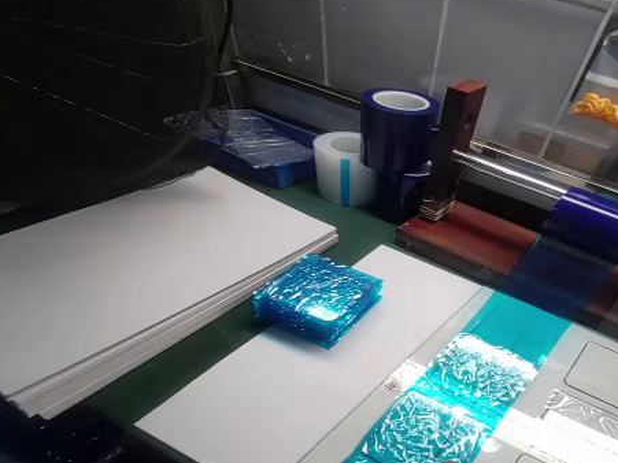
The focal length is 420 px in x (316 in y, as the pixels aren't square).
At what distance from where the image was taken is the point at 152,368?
0.620 metres

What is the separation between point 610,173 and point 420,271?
37.2cm

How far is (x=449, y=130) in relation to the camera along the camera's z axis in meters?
0.597

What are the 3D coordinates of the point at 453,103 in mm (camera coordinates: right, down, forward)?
(187, -217, 568)

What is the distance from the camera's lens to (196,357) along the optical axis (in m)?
0.617

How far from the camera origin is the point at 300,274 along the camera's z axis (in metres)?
0.634

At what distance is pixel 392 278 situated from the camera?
2.244ft

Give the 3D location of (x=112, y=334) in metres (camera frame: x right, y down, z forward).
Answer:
(-0.334, 0.247, 0.853)

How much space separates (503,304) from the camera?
23.90 inches

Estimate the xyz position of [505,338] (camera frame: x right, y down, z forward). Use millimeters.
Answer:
(286, 208, 566)

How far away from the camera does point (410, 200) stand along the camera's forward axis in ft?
2.577

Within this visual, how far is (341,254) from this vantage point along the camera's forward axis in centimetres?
76.0

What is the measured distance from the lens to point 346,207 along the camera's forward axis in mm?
870
